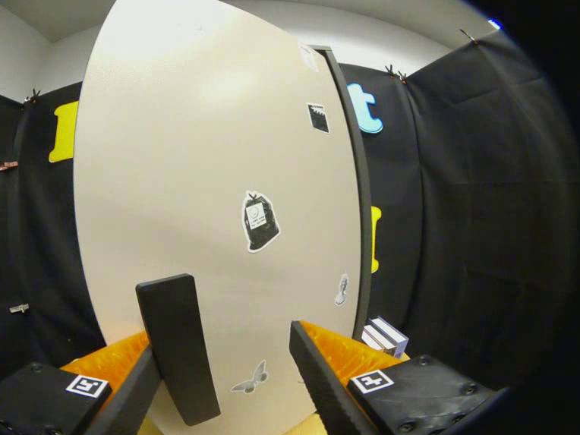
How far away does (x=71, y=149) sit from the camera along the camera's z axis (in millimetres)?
640

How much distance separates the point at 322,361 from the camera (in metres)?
0.098

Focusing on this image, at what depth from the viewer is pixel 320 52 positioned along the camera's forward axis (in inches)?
13.87

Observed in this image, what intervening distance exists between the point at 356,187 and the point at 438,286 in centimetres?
90.2

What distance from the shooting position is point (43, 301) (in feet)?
1.899

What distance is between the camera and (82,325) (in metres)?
0.639

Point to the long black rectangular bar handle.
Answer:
(180, 348)

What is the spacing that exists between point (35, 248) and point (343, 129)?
1.134 metres

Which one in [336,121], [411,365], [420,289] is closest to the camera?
[411,365]

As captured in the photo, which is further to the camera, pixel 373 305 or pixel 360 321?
pixel 373 305

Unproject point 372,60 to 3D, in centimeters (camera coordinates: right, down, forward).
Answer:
(48.5, -89.6, 97.5)

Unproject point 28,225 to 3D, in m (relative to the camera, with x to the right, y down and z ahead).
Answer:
(-1.018, 0.033, 0.573)

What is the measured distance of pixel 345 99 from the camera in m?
0.358

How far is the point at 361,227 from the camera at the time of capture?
1.190 feet

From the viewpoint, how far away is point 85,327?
0.643m

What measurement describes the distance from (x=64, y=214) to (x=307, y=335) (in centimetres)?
97.3

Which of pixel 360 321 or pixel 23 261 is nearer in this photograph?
pixel 360 321

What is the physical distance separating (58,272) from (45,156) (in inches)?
21.84
